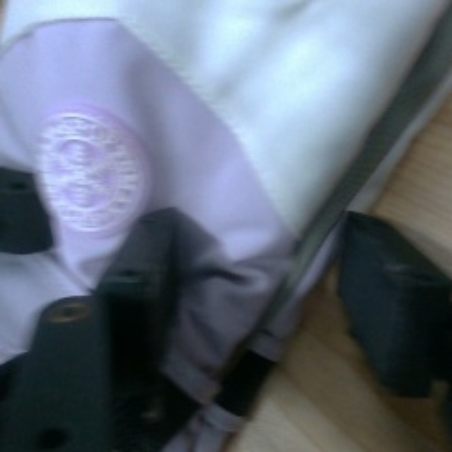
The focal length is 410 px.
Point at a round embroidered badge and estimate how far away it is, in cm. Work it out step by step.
Location: (95, 174)
Opposite edges: (94, 110), (94, 230)
Span in pixels = 230 - 110 = 120 px
Actual span ≈ 2.7 cm
Distance = focal length × actual span / span in pixels = 410 × 2.7 / 120 = 9.2 cm
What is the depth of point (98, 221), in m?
0.09
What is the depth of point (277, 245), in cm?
8.8
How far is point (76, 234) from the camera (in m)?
0.09
